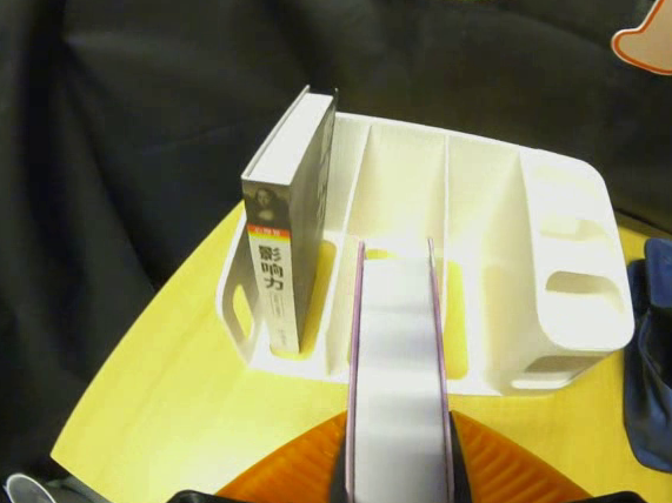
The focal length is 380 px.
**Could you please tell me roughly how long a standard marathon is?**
About 42.2 kilometres.

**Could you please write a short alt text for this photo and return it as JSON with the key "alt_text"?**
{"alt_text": "An orange gripper holds a book in front of a white organizer with another book standing in it, on a yellow table."}

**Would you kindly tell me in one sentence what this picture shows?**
The picture shows a gripper with orange fingers holding a book by a white divided organizer, which has another book upright in its left slot, on a yellow tabletop with dark fabric behind.

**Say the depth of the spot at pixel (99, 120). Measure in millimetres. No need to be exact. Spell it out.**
Four hundred seventy millimetres

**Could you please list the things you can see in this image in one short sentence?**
I can see two books, a white organizer, orange gripper fingers, a yellow tabletop and dark fabric.

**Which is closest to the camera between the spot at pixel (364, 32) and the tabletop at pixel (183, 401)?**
The tabletop at pixel (183, 401)

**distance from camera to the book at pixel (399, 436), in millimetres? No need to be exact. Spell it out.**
One hundred eight millimetres

